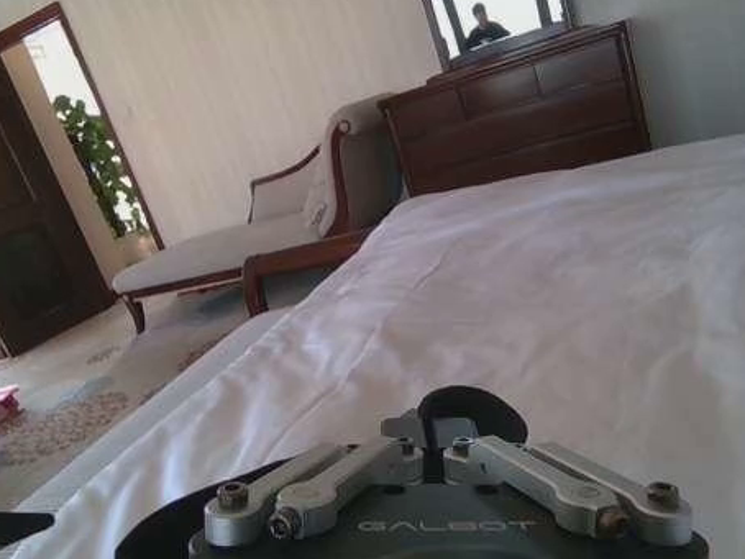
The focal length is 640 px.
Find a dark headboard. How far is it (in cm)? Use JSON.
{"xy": [555, 105], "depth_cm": 282.0}
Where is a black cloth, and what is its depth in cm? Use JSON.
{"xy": [489, 31], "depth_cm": 323.8}
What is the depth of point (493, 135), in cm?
296.3
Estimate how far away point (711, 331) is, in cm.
58.2
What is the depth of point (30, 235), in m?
4.632
